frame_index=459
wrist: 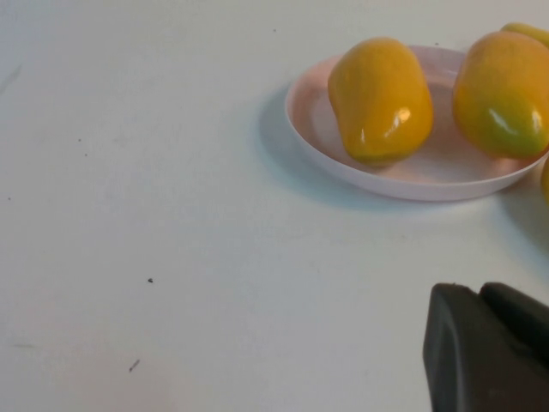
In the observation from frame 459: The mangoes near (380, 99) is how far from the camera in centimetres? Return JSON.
{"value_cm": 30.7}
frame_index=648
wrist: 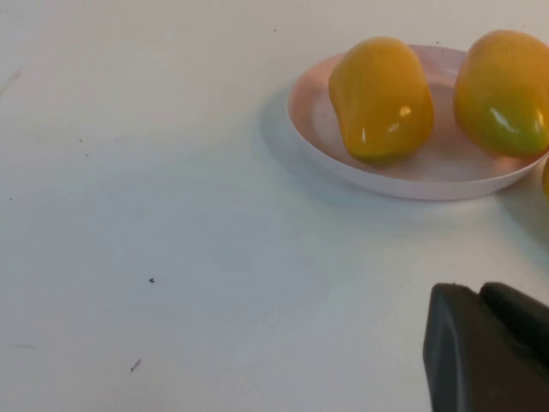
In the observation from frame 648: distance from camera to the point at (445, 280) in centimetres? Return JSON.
{"value_cm": 27.5}
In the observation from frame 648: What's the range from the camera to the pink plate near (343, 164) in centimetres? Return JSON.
{"value_cm": 31.7}
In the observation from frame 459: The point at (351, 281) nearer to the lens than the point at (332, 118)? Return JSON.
{"value": true}
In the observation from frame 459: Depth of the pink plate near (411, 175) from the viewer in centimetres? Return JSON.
{"value_cm": 33.5}
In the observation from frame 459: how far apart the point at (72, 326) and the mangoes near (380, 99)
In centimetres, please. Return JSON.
{"value_cm": 21.1}
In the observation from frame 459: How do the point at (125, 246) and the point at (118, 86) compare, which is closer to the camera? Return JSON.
{"value": "point at (125, 246)"}
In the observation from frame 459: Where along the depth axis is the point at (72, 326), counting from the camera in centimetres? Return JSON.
{"value_cm": 26.5}
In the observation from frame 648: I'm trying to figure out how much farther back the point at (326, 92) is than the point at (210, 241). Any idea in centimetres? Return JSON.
{"value_cm": 10.1}
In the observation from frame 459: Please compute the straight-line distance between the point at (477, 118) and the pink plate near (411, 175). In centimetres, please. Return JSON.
{"value_cm": 5.2}
